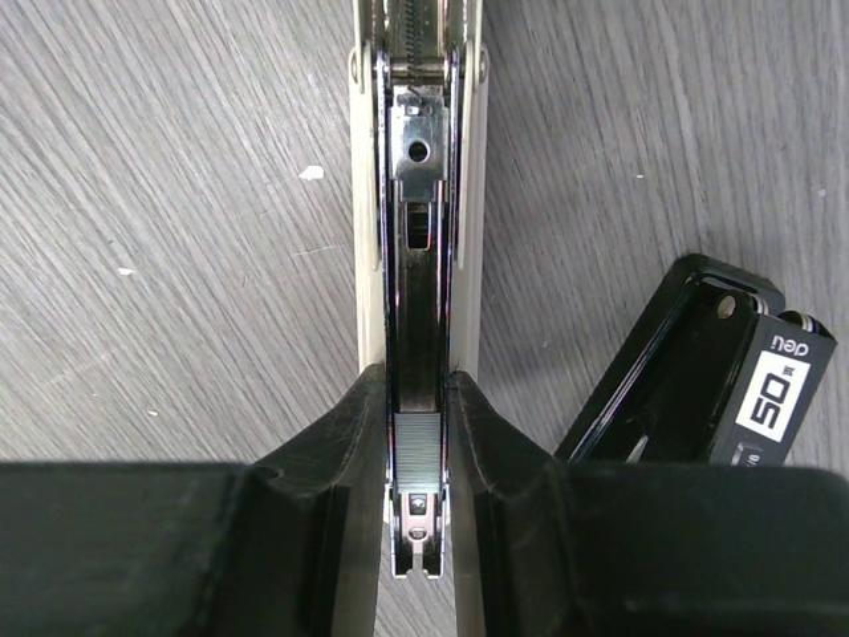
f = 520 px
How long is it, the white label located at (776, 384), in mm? 19 mm
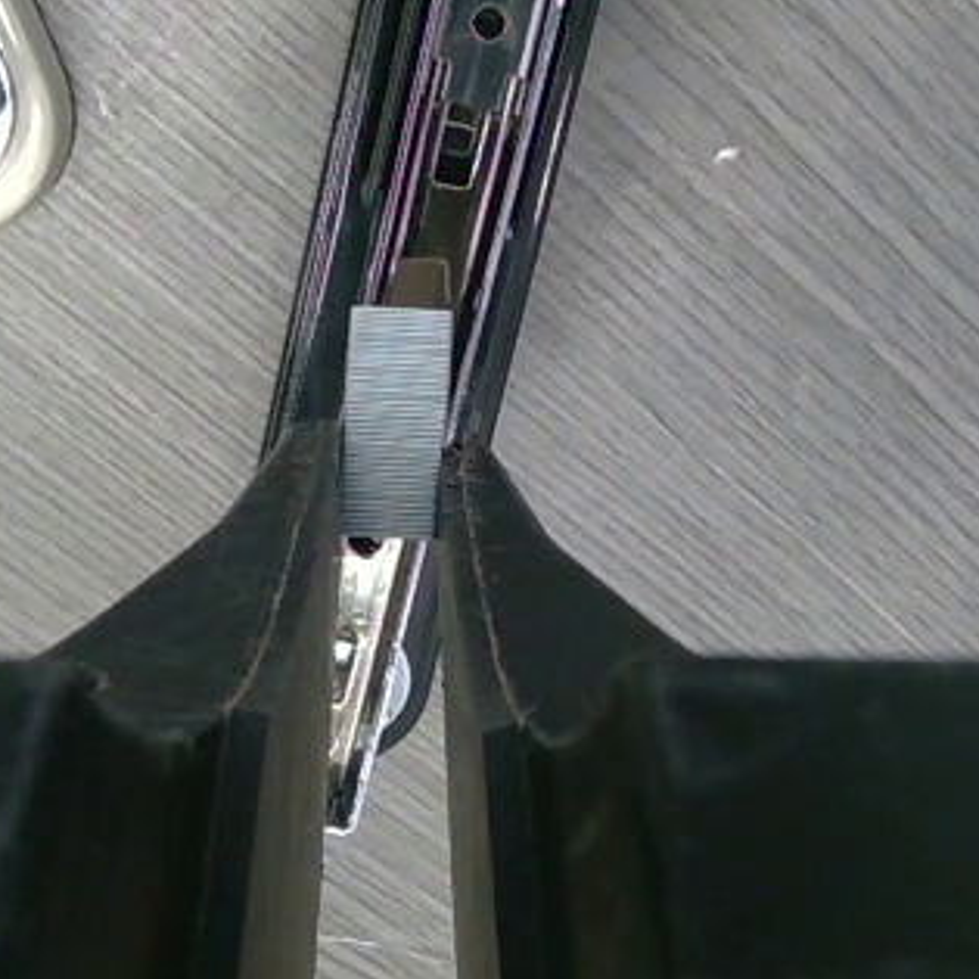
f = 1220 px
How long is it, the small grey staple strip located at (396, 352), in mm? 28 mm
